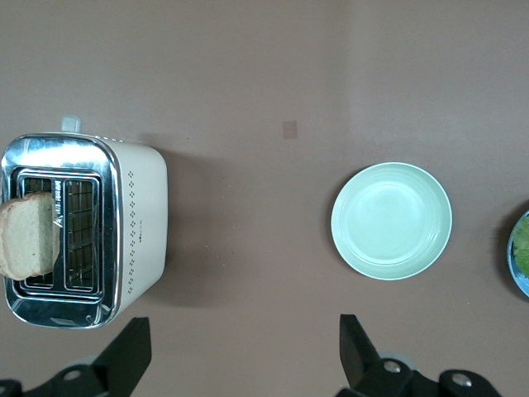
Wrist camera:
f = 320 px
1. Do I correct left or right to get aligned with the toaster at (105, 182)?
left
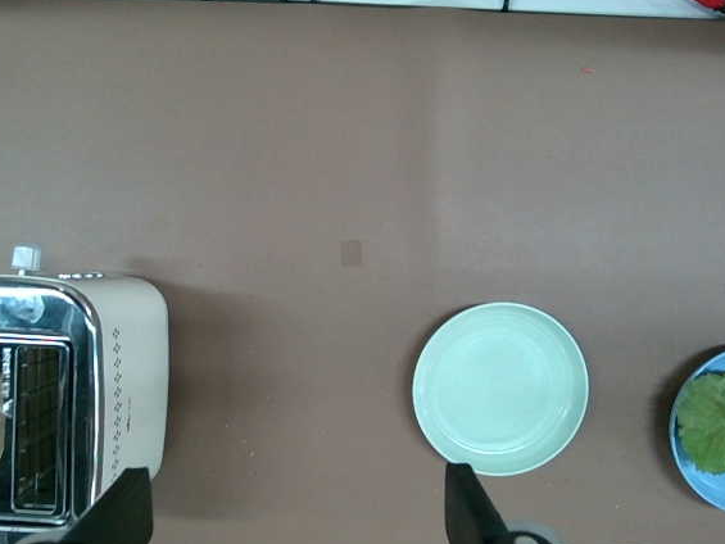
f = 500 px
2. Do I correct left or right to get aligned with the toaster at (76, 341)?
left
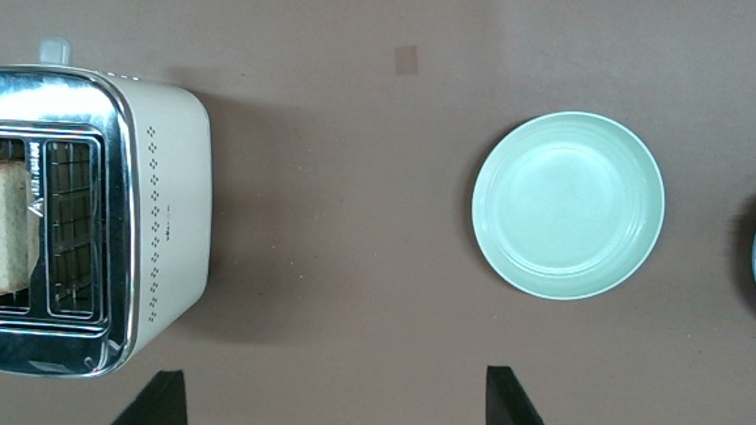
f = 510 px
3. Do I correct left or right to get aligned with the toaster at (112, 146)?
left
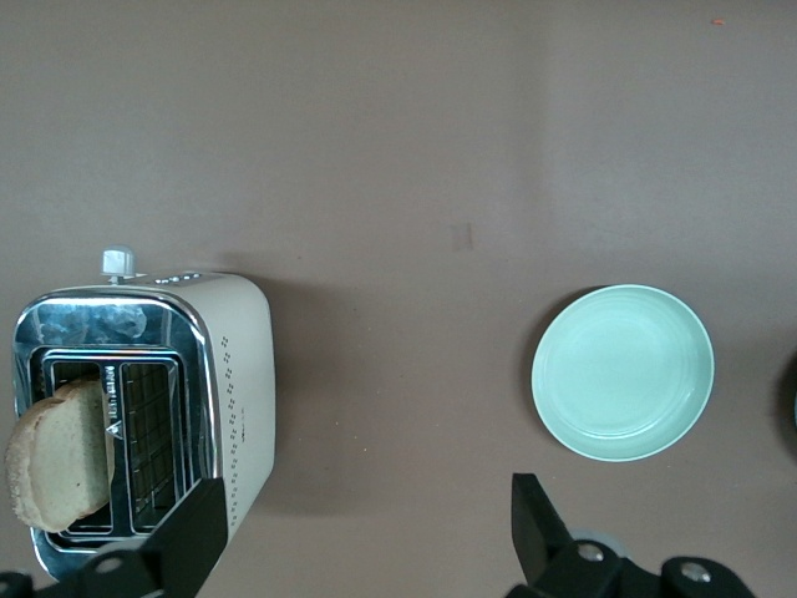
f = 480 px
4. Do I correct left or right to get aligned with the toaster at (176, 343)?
left
